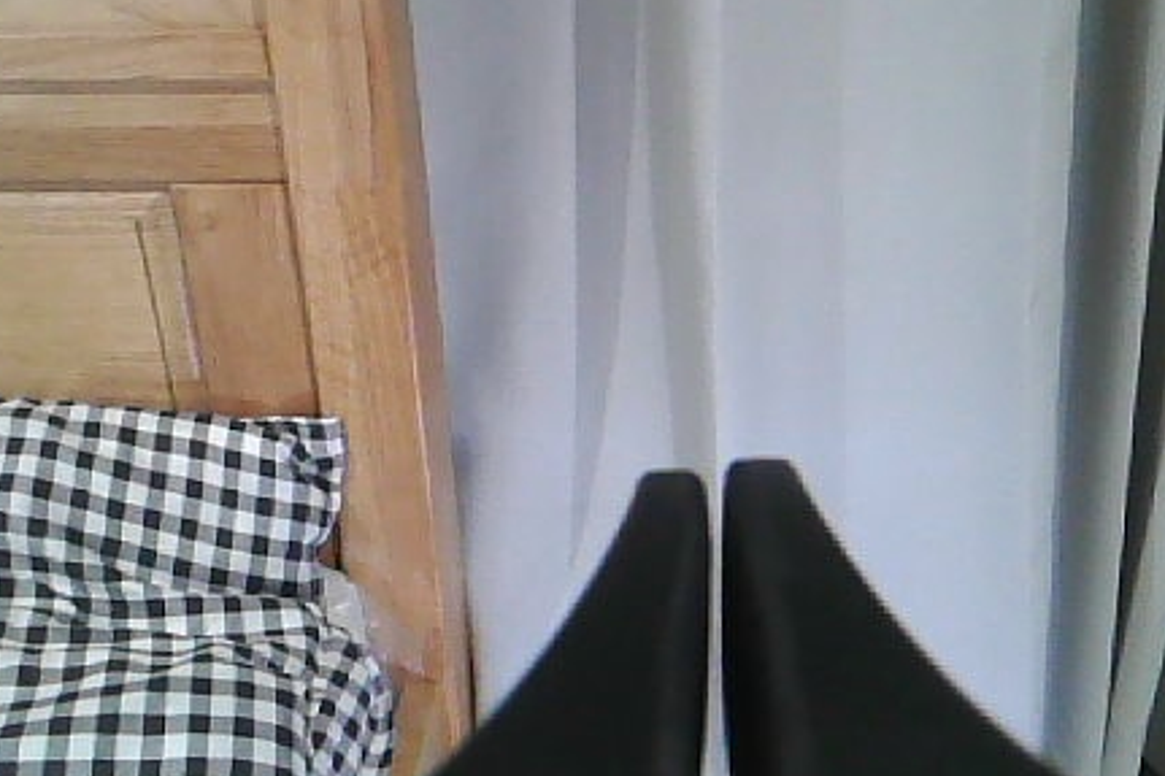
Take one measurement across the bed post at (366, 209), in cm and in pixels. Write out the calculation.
True span ≈ 7.0 cm
Edges: (295, 217), (424, 203)
Span in the image = √((424 − 295)² + (217 − 203)²) = 130 px
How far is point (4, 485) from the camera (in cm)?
73.9
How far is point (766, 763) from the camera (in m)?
0.088
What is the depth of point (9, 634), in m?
0.680
